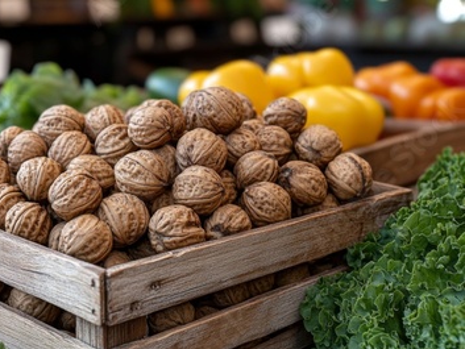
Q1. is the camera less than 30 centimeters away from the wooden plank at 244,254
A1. No

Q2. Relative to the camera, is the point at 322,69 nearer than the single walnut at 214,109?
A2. No

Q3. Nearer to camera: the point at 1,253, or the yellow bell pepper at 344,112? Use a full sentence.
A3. Looking at the point at 1,253 and the yellow bell pepper at 344,112, what sits nearer the lens is the point at 1,253.

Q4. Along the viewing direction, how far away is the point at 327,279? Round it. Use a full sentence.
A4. From the lens, the point at 327,279 is about 80 centimeters away.

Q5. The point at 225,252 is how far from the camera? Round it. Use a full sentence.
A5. Looking through the camera, the point at 225,252 is about 74 centimeters away.

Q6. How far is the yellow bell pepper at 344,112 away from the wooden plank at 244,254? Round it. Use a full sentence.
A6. The actual distance between the yellow bell pepper at 344,112 and the wooden plank at 244,254 is close to 31 centimeters.

